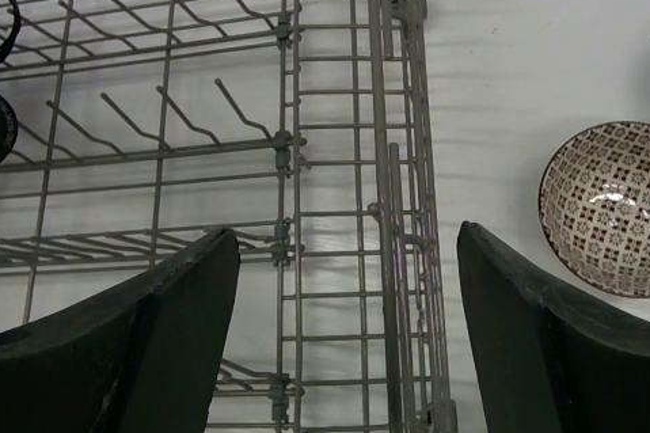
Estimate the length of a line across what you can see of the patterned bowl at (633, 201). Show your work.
Actual span ≈ 11.5 cm
Edges: (634, 122), (634, 296)
Apparent span = 296 − 122 = 174 px
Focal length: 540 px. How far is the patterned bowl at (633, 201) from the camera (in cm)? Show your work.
Distance = focal length × actual span ÷ apparent span = 540 × 11.5 ÷ 174 = 35.7 cm
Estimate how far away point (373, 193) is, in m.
0.420
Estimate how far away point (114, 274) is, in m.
0.435
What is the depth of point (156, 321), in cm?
9.2
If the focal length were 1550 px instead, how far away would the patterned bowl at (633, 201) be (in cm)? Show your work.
Distance = focal length × actual span ÷ apparent span = 1550 × 11.5 ÷ 174 = 102.4 cm
